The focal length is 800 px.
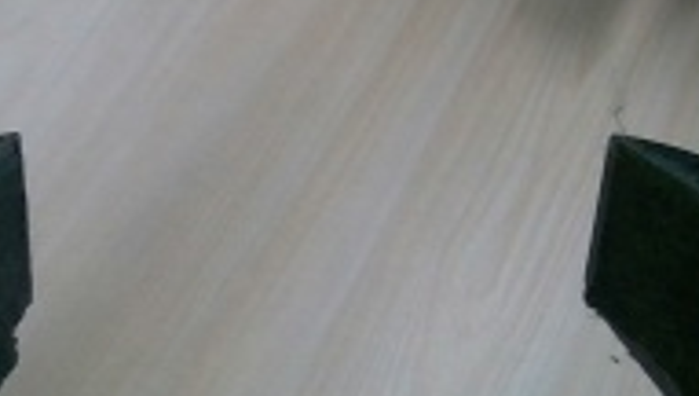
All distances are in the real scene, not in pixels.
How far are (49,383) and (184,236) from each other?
0.055 meters

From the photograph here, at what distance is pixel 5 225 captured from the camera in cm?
8.6

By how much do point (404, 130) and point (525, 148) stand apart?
0.149 feet

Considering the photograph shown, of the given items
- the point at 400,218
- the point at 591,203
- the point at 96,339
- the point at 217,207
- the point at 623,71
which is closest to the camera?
the point at 96,339

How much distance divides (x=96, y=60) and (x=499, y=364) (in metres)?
0.156

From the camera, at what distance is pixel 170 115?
0.802 ft

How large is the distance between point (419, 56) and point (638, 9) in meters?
0.106

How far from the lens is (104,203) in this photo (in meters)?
0.227

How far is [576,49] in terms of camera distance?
0.314 m

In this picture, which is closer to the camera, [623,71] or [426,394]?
[426,394]

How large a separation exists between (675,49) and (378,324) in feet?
0.584

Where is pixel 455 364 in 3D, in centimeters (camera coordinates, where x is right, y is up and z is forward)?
(3.0, -4.9, 24.8)

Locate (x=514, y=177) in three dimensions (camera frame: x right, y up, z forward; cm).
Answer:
(5.5, 0.7, 28.1)

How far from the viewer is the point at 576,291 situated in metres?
0.273

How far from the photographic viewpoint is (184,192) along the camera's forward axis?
0.777 ft

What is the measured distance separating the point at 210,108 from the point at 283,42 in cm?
3.8

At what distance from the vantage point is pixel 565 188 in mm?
287

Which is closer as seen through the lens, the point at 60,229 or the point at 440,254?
the point at 60,229

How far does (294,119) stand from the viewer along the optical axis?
259 mm

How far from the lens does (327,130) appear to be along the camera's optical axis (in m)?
0.262

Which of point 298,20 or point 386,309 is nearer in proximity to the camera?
point 386,309

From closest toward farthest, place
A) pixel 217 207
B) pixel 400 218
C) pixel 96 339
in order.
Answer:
pixel 96 339, pixel 217 207, pixel 400 218

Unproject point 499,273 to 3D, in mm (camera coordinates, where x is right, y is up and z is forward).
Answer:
(46, -23, 265)
